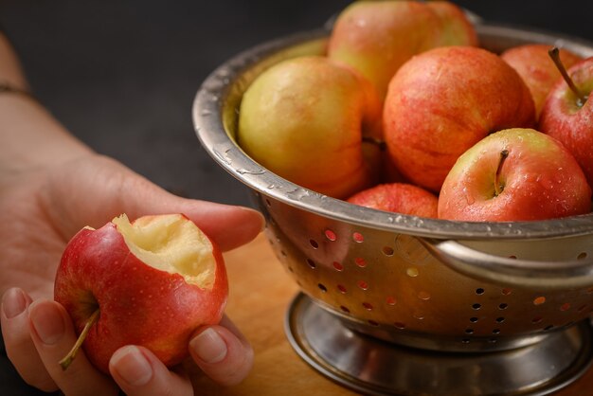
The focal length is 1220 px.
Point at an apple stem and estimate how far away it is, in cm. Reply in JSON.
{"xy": [79, 341], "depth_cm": 47.3}
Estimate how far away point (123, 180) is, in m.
0.59
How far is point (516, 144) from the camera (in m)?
0.50
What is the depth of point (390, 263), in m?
0.49
